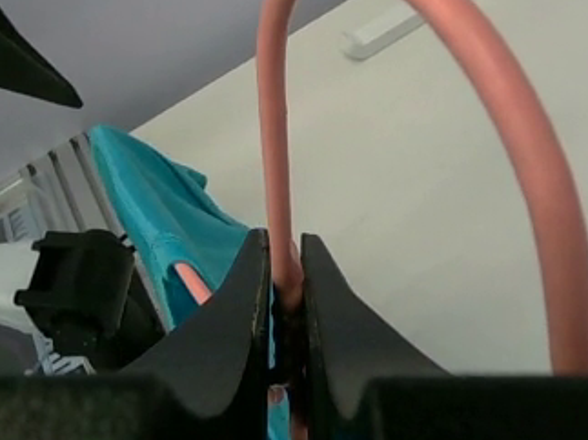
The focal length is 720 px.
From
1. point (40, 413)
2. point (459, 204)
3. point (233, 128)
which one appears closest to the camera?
point (40, 413)

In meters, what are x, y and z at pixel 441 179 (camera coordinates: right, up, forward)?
(0.141, 0.040, 0.679)

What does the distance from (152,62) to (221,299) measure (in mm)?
791

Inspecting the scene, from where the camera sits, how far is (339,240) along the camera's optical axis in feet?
2.214

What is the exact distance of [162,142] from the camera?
2.686 feet

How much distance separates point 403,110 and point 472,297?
9.01 inches

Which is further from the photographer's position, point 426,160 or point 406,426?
point 426,160

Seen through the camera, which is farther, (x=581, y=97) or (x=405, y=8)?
(x=405, y=8)

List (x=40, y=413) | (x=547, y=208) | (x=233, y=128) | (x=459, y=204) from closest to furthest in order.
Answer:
(x=40, y=413), (x=547, y=208), (x=459, y=204), (x=233, y=128)

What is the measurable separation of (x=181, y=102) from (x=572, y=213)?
31.73 inches

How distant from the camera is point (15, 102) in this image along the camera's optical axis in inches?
31.71

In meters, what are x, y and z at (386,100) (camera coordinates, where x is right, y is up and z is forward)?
(0.099, 0.128, 0.755)

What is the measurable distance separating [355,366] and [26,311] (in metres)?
0.520

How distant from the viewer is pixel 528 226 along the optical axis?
0.623 m

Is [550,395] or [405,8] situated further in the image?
[405,8]

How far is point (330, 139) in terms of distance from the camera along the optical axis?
29.43 inches

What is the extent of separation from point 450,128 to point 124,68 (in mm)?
392

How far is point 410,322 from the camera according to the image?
0.608 meters

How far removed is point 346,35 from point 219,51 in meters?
0.180

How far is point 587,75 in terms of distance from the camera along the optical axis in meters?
0.696

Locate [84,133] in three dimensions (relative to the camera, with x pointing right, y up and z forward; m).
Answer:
(-0.258, 0.107, 0.874)

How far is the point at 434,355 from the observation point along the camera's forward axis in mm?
84

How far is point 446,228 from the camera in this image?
64.7 cm
